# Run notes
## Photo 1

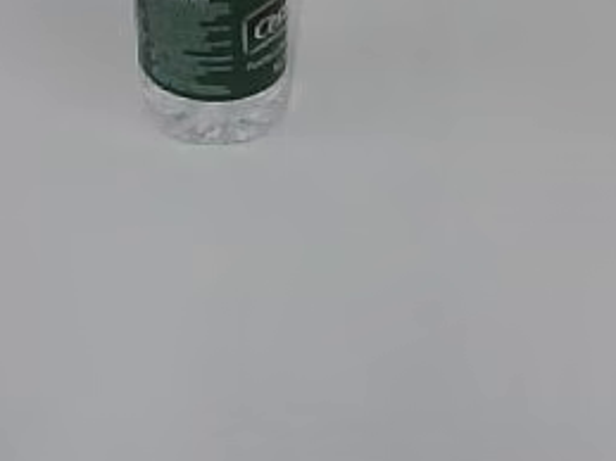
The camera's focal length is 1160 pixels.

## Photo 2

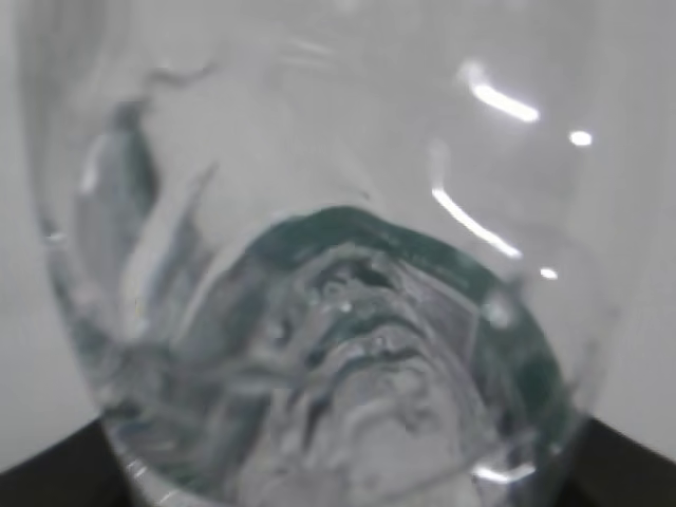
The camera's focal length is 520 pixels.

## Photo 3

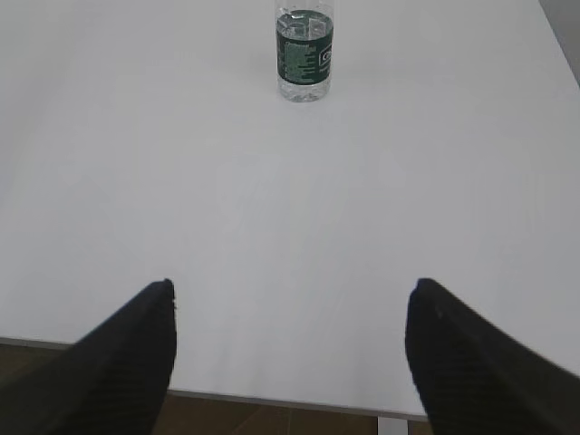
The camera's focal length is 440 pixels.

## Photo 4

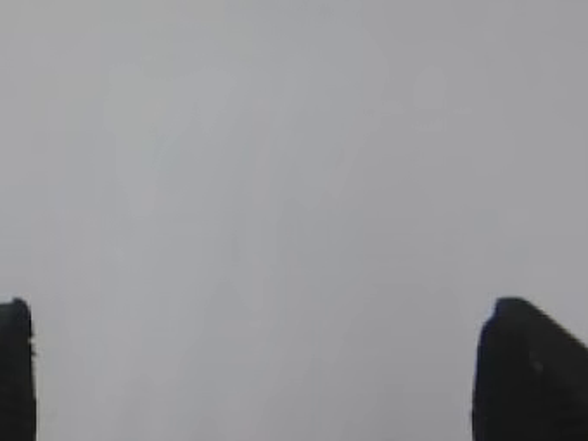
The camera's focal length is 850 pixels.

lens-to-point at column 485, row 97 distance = 0.443 m
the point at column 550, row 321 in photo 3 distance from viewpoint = 0.346 m
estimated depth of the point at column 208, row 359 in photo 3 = 0.329 m
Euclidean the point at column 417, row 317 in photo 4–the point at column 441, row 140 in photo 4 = 0.100 m
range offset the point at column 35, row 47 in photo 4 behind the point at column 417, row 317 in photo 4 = 0.084 m
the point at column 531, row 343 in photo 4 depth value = 0.100 m
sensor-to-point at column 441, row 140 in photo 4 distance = 0.425 m
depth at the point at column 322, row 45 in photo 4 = 0.462 m
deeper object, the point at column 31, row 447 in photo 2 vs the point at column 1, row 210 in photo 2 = the point at column 1, row 210 in photo 2
